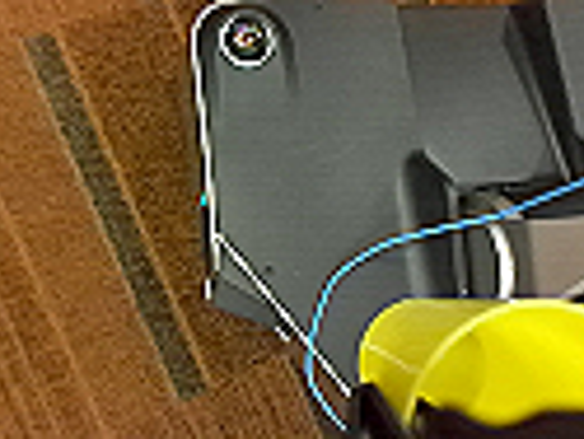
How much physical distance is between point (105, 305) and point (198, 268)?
154 millimetres

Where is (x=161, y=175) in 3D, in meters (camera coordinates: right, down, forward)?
(-0.210, -0.072, 0.692)

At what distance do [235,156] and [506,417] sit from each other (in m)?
0.342

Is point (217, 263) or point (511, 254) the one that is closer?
point (511, 254)

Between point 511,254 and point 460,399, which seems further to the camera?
point 511,254

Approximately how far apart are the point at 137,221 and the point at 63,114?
20.1 centimetres

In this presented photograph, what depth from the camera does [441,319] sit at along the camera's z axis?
14.4 centimetres

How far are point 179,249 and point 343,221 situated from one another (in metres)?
0.353

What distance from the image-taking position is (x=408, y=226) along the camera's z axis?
437 mm

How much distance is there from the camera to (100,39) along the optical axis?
68.2cm

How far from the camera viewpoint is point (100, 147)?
2.231 feet

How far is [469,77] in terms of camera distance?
50.2 centimetres

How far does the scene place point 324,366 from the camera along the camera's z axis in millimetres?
399

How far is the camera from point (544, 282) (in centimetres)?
32.8

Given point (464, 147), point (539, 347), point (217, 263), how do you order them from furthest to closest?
point (464, 147)
point (217, 263)
point (539, 347)

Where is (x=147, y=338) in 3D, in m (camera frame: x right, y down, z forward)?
(-0.231, 0.191, 0.688)

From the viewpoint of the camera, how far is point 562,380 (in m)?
0.141

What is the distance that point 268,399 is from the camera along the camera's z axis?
0.715 m

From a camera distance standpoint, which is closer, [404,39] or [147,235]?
[404,39]

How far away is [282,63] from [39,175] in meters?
0.451

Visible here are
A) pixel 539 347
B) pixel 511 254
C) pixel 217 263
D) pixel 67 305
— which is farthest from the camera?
pixel 67 305

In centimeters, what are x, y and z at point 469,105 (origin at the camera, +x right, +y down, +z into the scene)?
(21.2, -13.7, 49.8)

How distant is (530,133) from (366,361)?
45.7 centimetres
